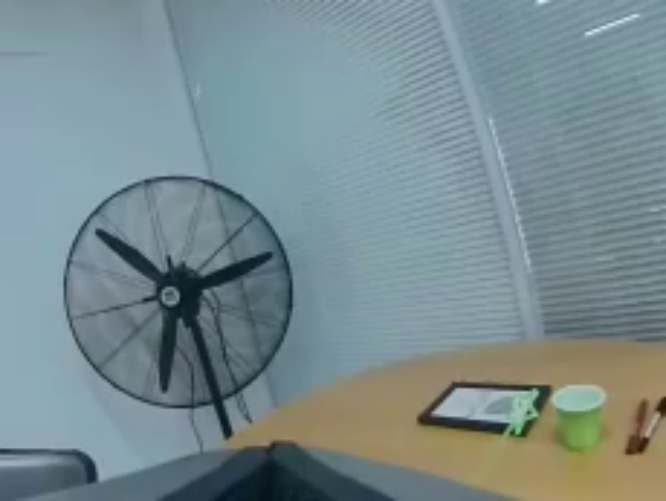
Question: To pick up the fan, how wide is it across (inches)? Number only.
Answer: 29.8

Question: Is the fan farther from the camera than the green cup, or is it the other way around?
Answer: fan

